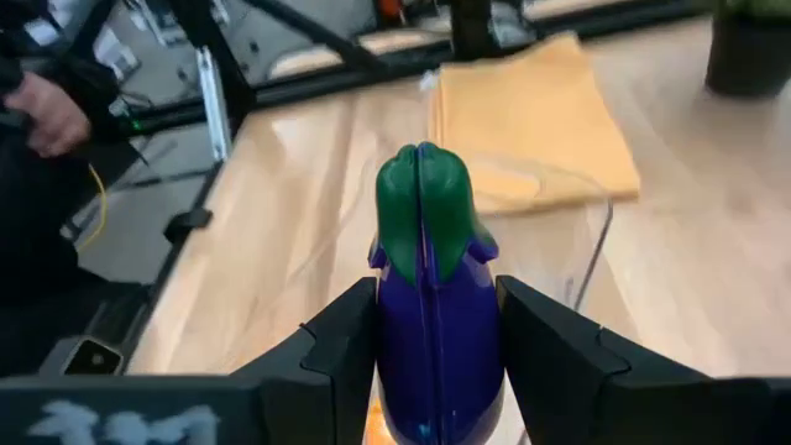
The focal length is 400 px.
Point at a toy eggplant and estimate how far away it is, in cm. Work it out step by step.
Position in the image: (435, 246)
Edges: (377, 297), (495, 291)
Apparent size = √((495 - 377)² + (297 - 291)²) = 118 px
Actual size ≈ 2.6 cm
Depth = focal length × actual size / apparent size = 400 × 2.6 / 118 = 8.8 cm
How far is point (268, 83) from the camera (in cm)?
63.2
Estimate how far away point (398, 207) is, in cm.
8.2
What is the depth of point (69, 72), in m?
0.565
